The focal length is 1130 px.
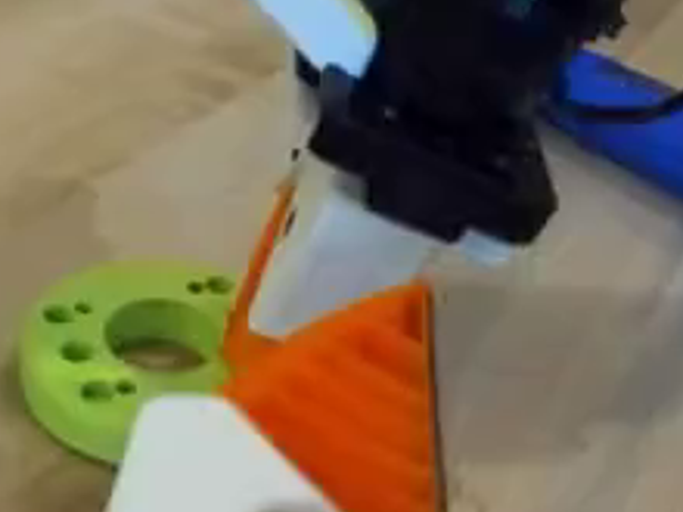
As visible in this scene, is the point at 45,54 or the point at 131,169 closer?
the point at 131,169

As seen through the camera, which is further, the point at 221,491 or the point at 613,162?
the point at 613,162

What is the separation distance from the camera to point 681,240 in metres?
0.522

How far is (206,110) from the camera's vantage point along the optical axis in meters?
0.548

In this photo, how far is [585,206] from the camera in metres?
0.532

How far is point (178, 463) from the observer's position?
0.118m

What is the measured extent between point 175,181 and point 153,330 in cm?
10.9

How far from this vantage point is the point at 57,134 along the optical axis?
1.673 feet

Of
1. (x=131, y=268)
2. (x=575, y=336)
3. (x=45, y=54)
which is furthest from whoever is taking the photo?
(x=45, y=54)

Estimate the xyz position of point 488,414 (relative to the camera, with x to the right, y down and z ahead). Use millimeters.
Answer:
(54, 57, 406)

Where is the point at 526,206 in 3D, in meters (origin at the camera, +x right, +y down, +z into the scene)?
(0.046, -0.012, 0.279)

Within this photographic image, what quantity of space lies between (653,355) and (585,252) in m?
0.068

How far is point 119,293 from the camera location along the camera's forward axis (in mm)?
398

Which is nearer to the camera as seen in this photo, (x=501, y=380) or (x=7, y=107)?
(x=501, y=380)

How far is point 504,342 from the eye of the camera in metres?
0.440

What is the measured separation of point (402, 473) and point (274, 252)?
19.0 cm

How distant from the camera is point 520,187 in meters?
0.281

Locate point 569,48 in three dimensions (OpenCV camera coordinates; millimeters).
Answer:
(58, -52, 281)

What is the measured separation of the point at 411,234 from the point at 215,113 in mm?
278

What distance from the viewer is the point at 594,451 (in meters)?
0.399

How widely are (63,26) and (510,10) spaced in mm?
376

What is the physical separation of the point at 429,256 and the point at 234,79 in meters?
0.308

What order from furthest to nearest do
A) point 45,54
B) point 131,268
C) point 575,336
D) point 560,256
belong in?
point 45,54 → point 560,256 → point 575,336 → point 131,268
